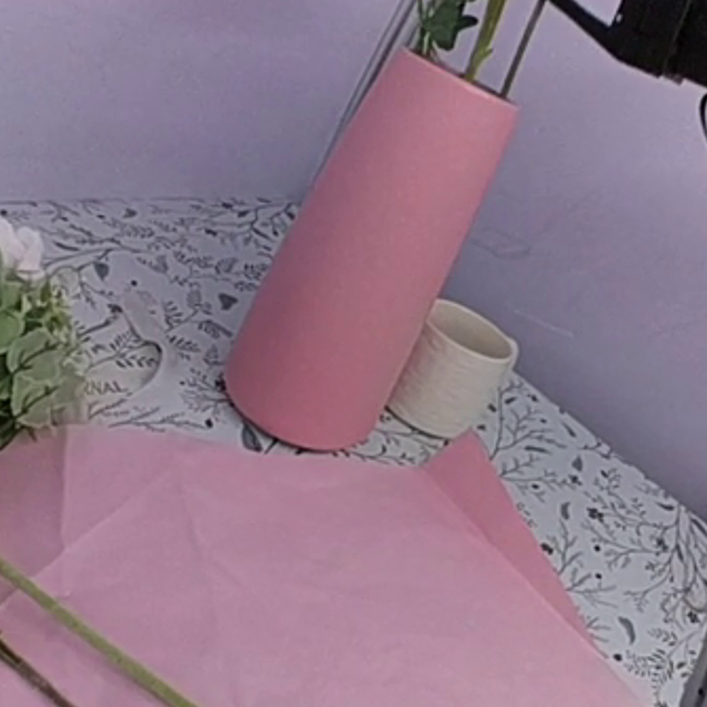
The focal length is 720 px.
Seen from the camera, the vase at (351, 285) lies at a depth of 44.4 cm.
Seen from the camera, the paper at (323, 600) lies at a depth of 39.9 cm.
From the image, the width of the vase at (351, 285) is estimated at 10.4 cm.
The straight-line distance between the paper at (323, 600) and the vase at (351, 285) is 19.2 cm.
